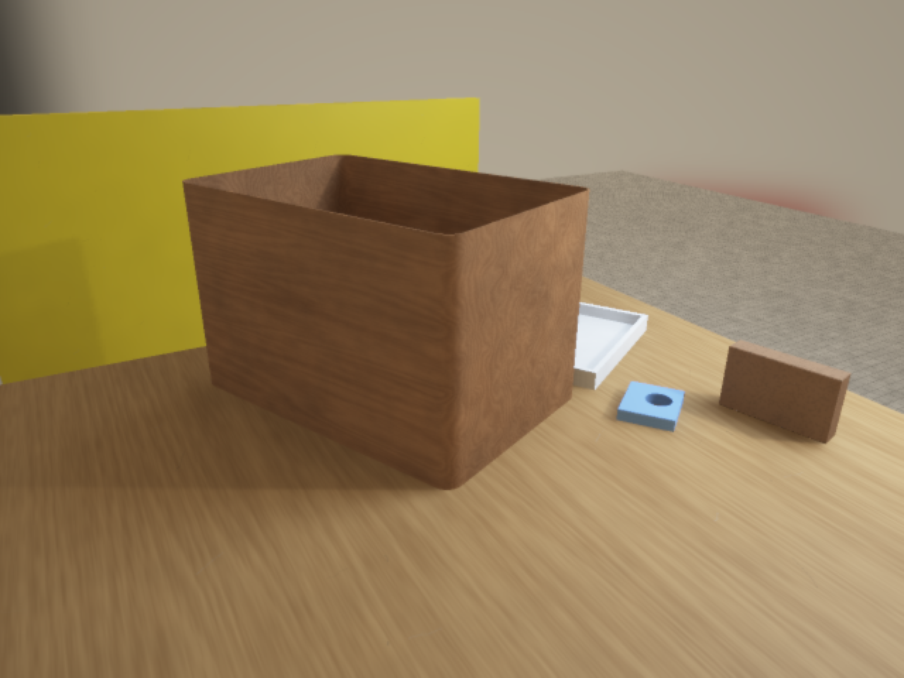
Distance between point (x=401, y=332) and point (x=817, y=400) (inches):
14.5 inches
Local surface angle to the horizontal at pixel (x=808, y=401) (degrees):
90 degrees
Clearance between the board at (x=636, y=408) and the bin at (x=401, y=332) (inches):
1.9 inches
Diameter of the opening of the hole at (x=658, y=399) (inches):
1.0 inches
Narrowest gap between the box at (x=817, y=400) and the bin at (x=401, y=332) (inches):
5.5 inches
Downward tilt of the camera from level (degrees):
23 degrees
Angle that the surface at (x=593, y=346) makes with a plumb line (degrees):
90 degrees
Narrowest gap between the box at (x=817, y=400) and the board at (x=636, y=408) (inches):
1.3 inches
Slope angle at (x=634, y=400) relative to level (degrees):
0 degrees
